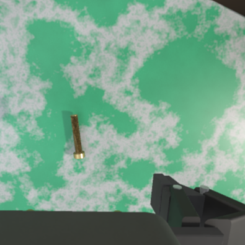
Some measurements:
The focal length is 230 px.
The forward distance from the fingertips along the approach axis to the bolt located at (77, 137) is 97 millimetres.
